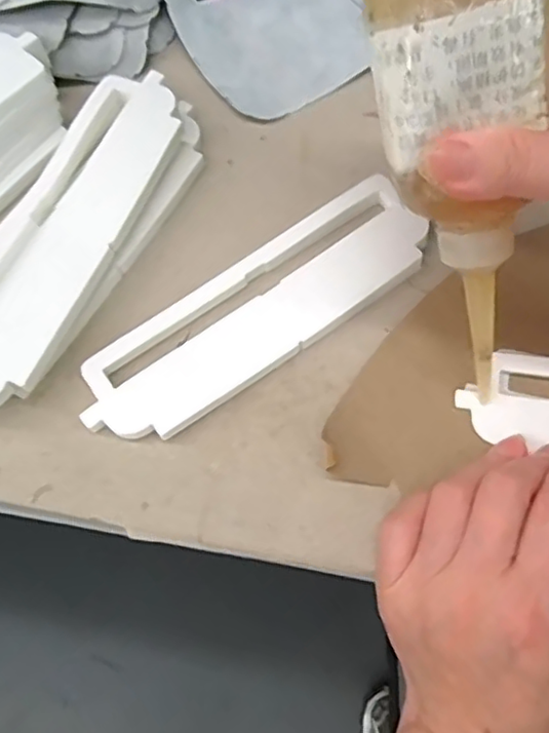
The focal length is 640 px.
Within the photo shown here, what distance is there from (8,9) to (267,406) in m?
0.24

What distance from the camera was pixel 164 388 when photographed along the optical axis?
294mm

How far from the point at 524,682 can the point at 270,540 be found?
0.364 feet

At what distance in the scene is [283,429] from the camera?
289 mm

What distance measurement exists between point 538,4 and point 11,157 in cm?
26.1

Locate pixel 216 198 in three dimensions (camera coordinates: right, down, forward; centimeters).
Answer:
(-3.0, -8.7, 33.4)

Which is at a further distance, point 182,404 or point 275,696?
point 275,696

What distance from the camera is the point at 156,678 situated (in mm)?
956

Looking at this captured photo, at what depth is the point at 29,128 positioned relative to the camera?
1.097ft

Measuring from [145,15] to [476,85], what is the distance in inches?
8.89

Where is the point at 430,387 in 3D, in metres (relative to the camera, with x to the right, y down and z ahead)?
(0.072, 0.010, 0.292)

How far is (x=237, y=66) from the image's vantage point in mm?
353

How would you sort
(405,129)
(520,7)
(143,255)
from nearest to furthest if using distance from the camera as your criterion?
(520,7) → (405,129) → (143,255)

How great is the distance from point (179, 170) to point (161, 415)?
129mm

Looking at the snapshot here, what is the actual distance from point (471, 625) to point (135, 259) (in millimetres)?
224

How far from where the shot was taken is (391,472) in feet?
0.93

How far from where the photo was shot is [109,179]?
0.32 meters

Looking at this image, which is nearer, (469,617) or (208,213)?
(469,617)

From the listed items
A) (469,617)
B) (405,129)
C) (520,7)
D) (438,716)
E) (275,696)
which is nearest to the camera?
(520,7)

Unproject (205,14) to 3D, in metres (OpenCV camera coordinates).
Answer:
(-0.038, -0.197, 0.358)

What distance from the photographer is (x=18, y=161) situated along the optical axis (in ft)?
1.11

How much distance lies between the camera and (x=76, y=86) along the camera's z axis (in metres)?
0.35
